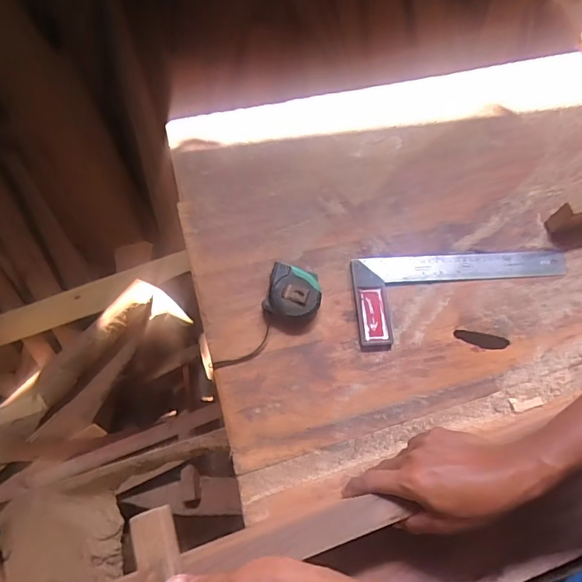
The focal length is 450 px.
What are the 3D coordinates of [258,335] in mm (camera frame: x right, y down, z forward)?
(-42, 57, 581)

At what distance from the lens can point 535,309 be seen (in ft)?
2.016

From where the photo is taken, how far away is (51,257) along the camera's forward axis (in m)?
1.051

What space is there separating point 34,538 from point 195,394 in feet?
1.467

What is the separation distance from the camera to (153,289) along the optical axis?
2.995 feet

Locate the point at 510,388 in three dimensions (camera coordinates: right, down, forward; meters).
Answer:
(0.280, 0.124, 0.576)

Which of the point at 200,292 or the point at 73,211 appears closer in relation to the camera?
the point at 200,292

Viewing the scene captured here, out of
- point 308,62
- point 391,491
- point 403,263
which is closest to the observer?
point 391,491

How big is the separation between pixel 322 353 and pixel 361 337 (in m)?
0.054

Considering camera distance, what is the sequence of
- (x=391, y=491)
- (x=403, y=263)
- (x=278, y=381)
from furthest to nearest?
(x=403, y=263) → (x=278, y=381) → (x=391, y=491)

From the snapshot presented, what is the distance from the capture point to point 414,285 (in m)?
0.614

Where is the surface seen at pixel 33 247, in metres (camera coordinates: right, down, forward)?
(-0.586, -0.100, 1.029)

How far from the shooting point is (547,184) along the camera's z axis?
2.246ft

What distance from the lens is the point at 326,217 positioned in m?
0.648

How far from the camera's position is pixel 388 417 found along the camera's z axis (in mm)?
555

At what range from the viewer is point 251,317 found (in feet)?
1.929

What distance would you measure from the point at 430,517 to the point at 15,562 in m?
0.977

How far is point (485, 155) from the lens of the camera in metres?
0.707

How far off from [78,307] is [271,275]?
25.51 inches

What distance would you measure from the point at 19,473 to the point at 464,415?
3.003ft

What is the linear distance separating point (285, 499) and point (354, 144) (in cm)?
49.6

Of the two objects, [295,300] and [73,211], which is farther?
[73,211]

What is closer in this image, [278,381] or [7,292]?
[278,381]
